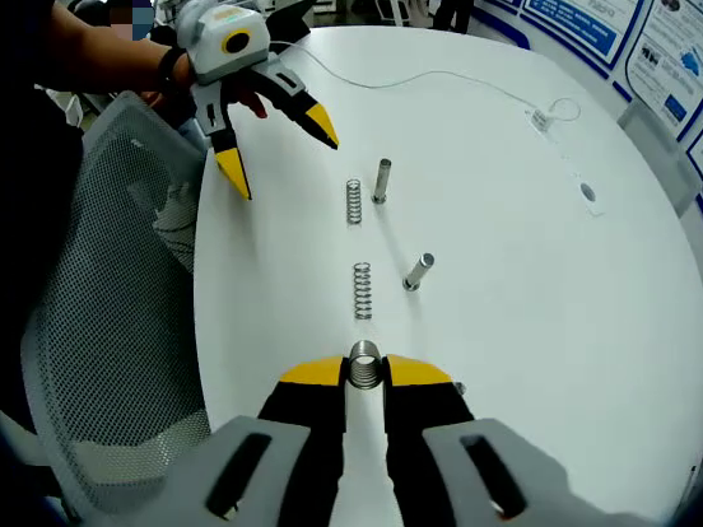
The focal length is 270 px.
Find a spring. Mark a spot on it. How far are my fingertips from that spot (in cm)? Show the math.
Where the fingertips would meet: at (374, 352), depth ~ 12.5 cm
Spring: at (363, 294), depth ~ 24.5 cm
Forward = object depth - fingertip depth = 24.5 - 12.5 = 12.0 cm
Right of the fingertips ~ -0.7 cm
Down from the fingertips ~ -0.1 cm
Total distance = sqrt(forward**2 + right**2 + down**2) = sqrt(12.0**2 + (-0.7)**2 + (-0.1)**2) = 12.0 cm
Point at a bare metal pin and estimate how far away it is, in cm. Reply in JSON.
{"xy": [426, 262], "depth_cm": 20.4}
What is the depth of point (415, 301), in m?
0.246
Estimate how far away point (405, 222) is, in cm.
29.0
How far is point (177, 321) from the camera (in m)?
0.228
